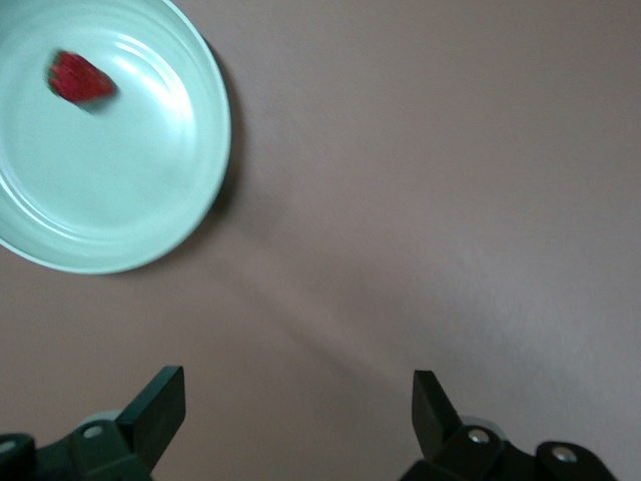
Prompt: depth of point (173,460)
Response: 0.314 m.

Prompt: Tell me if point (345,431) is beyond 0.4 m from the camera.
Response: No.

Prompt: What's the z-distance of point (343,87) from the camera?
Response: 0.274 m.

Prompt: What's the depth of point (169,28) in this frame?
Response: 0.255 m.

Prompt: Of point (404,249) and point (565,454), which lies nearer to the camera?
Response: Point (565,454).

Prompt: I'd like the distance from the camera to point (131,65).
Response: 0.265 m.

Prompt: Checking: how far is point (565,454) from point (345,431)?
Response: 0.241 m.

